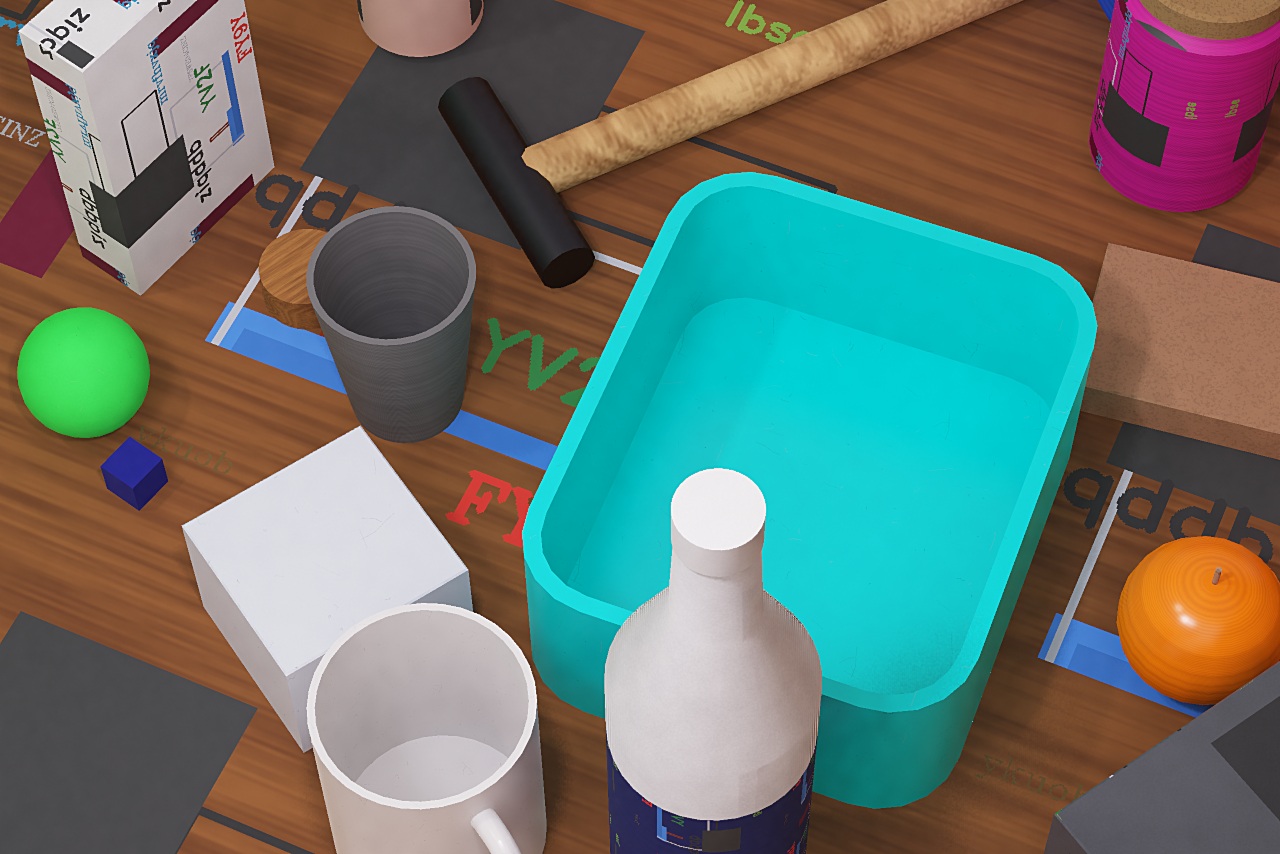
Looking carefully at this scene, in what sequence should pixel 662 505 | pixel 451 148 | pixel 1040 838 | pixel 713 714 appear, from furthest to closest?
pixel 451 148, pixel 662 505, pixel 1040 838, pixel 713 714

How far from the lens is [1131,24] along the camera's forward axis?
50.64 inches

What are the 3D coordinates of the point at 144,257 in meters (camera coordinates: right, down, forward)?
(-0.222, -0.076, 1.334)

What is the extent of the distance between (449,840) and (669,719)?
0.15 m

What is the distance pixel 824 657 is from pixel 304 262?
29.8 cm

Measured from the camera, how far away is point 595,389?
3.998ft

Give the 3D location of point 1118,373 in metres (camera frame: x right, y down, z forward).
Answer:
(0.209, -0.023, 1.299)

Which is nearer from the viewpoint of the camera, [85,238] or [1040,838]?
[1040,838]

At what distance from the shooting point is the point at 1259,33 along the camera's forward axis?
50.02 inches

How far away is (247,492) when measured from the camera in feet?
3.98

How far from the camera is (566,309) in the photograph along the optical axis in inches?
52.96

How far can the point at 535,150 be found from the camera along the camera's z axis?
1362mm

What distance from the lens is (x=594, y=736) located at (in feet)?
4.04

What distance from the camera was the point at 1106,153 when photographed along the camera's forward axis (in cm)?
136.2

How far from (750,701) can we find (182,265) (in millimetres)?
466

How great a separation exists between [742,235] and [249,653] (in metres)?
0.28

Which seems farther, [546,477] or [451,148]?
[451,148]
